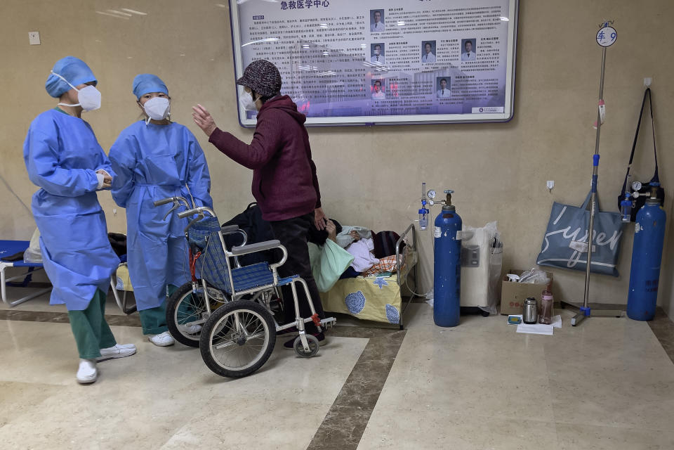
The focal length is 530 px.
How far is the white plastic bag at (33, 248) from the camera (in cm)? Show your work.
Edges: (35, 228), (38, 263)
Real size ≈ 25.4 cm
Size in pixels = sqrt((38 - 35)^2 + (263 - 228)^2) = 35 px
Depth = focal length * real size / size in pixels = 530 * 25.4 / 35 = 384.6 cm
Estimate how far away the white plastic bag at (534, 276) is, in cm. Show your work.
Edges: (519, 278), (549, 278)
Real size ≈ 19.6 cm
Size in pixels = 549 - 519 = 30 px
Depth = focal length * real size / size in pixels = 530 * 19.6 / 30 = 346.3 cm
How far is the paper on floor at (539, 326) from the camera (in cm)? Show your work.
Edges: (516, 331), (561, 322)
Real size ≈ 27.7 cm
Size in pixels = sqrt((561 - 516)^2 + (331 - 322)^2) = 46 px
Depth = focal length * real size / size in pixels = 530 * 27.7 / 46 = 319.2 cm
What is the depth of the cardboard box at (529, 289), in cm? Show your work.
Edges: (501, 287), (551, 287)
Real size ≈ 31.6 cm
Size in pixels = 551 - 501 = 50 px
Depth = focal length * real size / size in pixels = 530 * 31.6 / 50 = 335.0 cm
